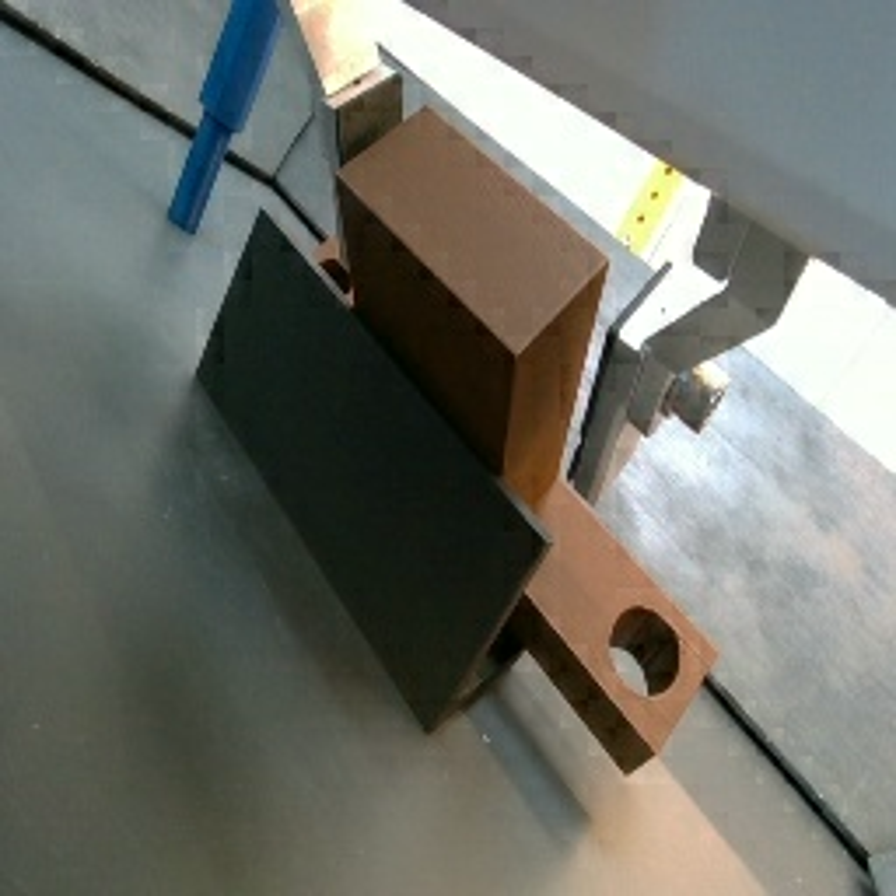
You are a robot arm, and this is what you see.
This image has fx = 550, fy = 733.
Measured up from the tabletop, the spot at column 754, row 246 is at 112 millimetres.
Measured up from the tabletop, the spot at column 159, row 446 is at 0 millimetres.
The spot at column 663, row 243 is 178 millimetres above the tabletop.
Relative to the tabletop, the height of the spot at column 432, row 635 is 15 millimetres.
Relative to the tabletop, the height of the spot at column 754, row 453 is 97 millimetres.
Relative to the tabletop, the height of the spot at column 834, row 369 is 189 millimetres.
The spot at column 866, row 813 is 15 millimetres above the tabletop.
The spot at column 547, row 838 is 0 millimetres above the tabletop.
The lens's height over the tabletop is 81 millimetres.
